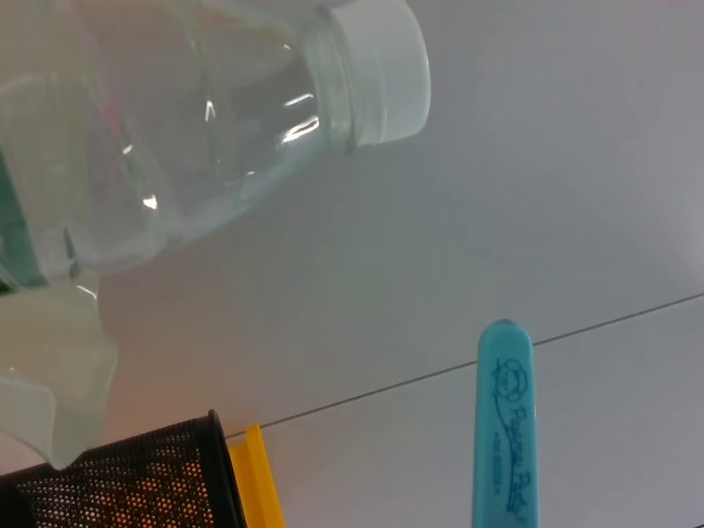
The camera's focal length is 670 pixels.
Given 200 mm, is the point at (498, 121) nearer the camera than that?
no
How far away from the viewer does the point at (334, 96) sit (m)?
It's 0.146 m away.
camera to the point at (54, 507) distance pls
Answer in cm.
I'd say 27.5 cm.
